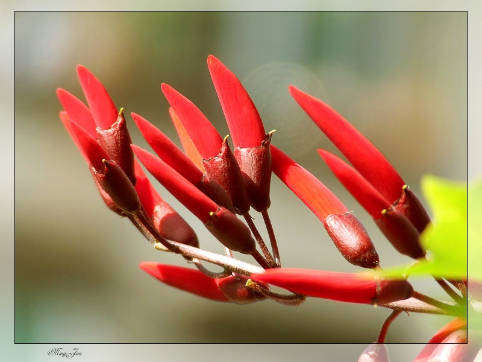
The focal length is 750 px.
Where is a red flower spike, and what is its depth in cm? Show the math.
Pixel: (337, 285)
Edge pixels: (250, 276), (411, 293)
Size in the image = √((411 − 250)² + (293 − 276)²) = 162 px
Actual size ≈ 3.2 cm
Distance from the camera = focal length × actual size ÷ size in the image = 750 × 3.2 ÷ 162 = 14.8 cm
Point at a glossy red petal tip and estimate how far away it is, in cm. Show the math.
Pixel: (352, 145)
Edge pixels: (292, 85), (399, 194)
Size in the image = √((399 − 292)² + (194 − 85)²) = 153 px
Actual size ≈ 3.2 cm
Distance from the camera = focal length × actual size ÷ size in the image = 750 × 3.2 ÷ 153 = 15.7 cm
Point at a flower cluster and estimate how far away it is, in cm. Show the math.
Pixel: (247, 194)
Edge pixels: (60, 116), (464, 291)
Size in the image = √((464 − 60)² + (291 − 116)²) = 440 px
Actual size ≈ 10.0 cm
Distance from the camera = focal length × actual size ÷ size in the image = 750 × 10.0 ÷ 440 = 17.0 cm
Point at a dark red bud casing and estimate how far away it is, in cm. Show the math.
Pixel: (256, 172)
Edge pixels: (254, 147), (259, 212)
Size in the image = √((259 − 254)² + (212 − 147)²) = 65 px
Actual size ≈ 1.5 cm
Distance from the camera = focal length × actual size ÷ size in the image = 750 × 1.5 ÷ 65 = 17.3 cm
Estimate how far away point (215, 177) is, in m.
0.172
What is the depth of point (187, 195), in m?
0.164
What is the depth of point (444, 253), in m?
0.091
